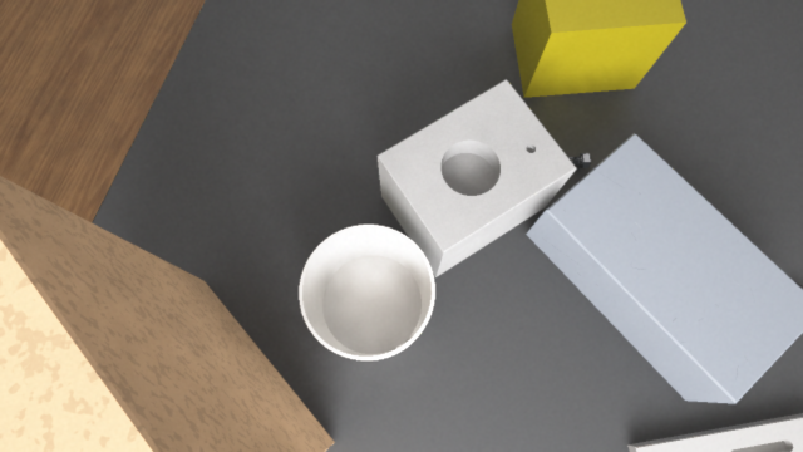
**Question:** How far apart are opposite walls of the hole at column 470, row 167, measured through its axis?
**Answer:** 27 mm

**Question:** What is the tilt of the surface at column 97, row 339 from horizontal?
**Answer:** 90°

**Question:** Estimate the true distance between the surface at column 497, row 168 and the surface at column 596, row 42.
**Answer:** 84 mm

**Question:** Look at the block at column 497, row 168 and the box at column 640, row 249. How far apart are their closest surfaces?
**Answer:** 4 mm

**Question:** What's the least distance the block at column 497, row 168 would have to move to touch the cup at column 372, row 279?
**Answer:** 6 mm

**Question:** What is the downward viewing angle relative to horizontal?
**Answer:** 74°

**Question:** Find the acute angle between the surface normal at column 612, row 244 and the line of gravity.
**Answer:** 0°

